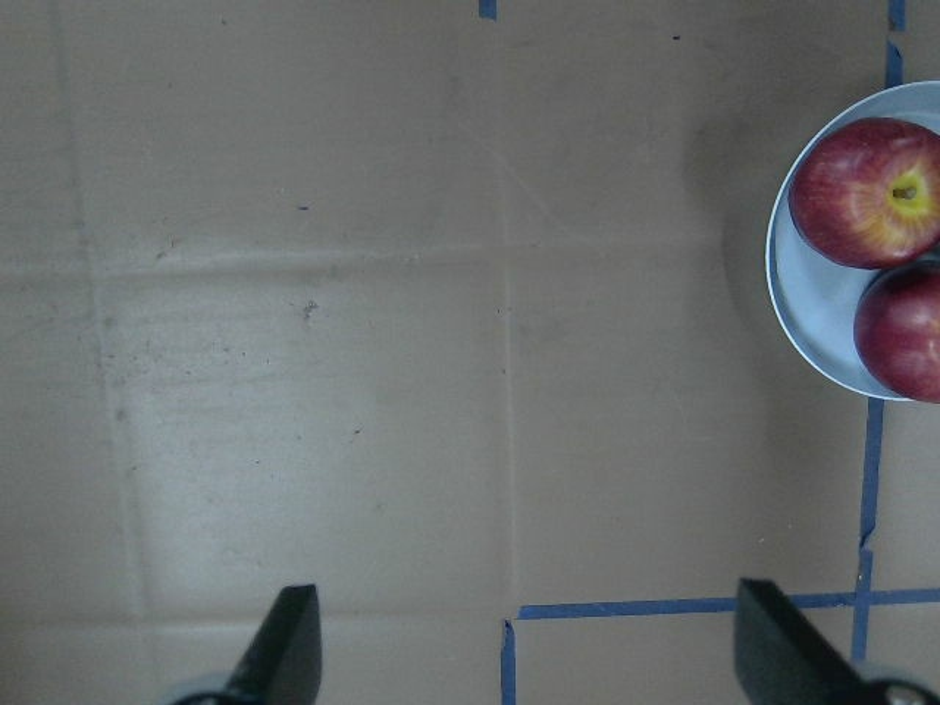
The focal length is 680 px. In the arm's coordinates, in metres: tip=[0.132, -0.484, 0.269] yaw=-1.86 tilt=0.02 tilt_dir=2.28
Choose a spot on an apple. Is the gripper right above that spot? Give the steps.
Apple: pixel (867, 187)
Spot straight below the gripper: (498, 398)
Error right in the image ~ 0.185 m
Error up in the image ~ 0.119 m
Image right, in the arm's axes = (cos(yaw), sin(yaw)) = (cos(-1.86), sin(-1.86)) = (-0.285, -0.958)
Image up, in the arm's axes = (-sin(yaw), cos(yaw)) = (0.958, -0.285)
Move = error right * image right + error up * image up = 0.185 * (-0.285, -0.958) + 0.119 * (0.958, -0.285) = (0.061, -0.211) m
Target = tip + move = (0.132, -0.484) + (0.061, -0.211) = (0.193, -0.695) m
Distance to move = sqrt(0.061**2 + (-0.211)**2) = 0.220 m
Lined up (within 0.02 m)? 0.220 >= 0.02, so no
